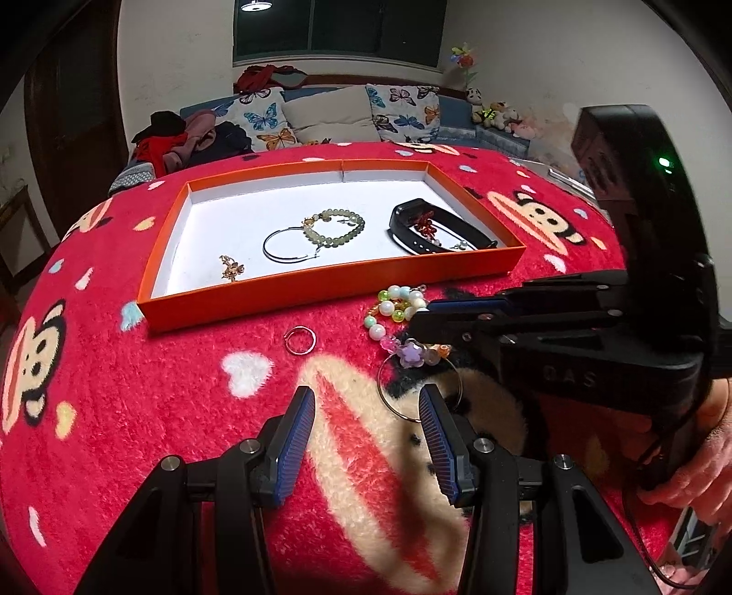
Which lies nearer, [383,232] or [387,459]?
[387,459]

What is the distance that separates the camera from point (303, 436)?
101mm

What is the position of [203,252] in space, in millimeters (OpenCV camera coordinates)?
(-140, -56, 207)

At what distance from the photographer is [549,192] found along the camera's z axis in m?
0.415

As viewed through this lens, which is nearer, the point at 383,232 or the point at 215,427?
the point at 215,427

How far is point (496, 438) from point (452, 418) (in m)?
0.066

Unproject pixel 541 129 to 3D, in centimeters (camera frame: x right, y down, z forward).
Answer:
(131.9, -141.7, 144.4)

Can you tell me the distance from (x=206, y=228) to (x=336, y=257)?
136 mm

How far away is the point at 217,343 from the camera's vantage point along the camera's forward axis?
0.515 ft

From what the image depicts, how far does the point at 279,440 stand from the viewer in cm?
8.2

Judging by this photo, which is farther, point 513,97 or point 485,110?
point 485,110

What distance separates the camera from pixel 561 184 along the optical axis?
52.5 cm

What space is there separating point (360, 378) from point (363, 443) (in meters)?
0.037

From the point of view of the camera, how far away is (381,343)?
0.167 metres

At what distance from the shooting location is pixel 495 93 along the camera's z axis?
1617 millimetres

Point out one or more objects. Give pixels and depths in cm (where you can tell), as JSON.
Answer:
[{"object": "green bead bracelet", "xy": [334, 227]}, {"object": "orange tray", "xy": [320, 293], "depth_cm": 17.7}, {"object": "red monkey-print cover", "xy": [137, 389], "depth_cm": 12.7}, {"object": "black band", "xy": [435, 229]}, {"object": "small ring", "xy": [301, 340]}, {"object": "gold charm", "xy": [231, 268], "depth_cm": 19.7}]

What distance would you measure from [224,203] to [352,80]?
2193mm

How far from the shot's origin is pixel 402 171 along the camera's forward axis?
0.319 m
